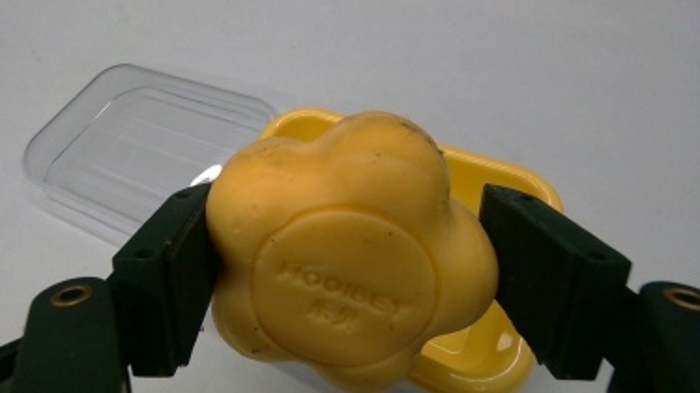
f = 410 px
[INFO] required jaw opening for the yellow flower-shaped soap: 0.05 m.
